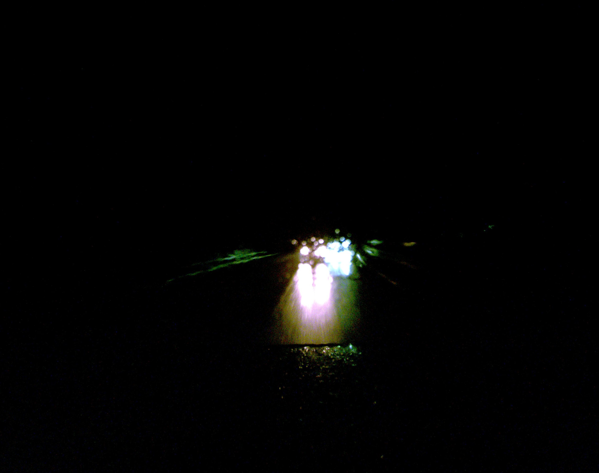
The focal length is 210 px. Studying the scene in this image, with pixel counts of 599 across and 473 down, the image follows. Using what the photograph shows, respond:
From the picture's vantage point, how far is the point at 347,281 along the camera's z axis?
8.40 meters

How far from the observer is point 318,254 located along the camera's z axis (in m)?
15.3

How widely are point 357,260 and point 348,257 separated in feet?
7.43

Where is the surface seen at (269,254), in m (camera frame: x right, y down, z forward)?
(-3.04, 1.56, 20.42)

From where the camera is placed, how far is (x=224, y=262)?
14479mm

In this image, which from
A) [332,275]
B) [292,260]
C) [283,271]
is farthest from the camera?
[292,260]

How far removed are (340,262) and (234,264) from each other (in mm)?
7052

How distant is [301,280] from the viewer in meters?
8.73

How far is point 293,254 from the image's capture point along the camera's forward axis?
21.4m

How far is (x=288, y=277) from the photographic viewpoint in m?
8.96

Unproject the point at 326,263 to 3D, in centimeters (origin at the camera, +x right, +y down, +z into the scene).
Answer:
(173, 164, 1406)

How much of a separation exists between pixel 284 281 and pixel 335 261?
24.2 feet

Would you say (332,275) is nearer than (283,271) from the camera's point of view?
Yes

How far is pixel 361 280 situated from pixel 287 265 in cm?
557

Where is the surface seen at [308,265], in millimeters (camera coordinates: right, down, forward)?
(474, 1692, 13282)

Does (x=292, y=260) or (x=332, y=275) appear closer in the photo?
(x=332, y=275)

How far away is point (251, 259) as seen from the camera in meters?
16.2

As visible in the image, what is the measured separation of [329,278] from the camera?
29.6 feet

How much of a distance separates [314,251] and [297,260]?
4.68 feet

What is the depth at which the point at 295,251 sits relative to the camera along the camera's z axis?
25879 mm

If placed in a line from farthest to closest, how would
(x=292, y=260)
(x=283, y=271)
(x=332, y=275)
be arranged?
(x=292, y=260), (x=283, y=271), (x=332, y=275)

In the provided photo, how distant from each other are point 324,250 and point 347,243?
45.6 feet
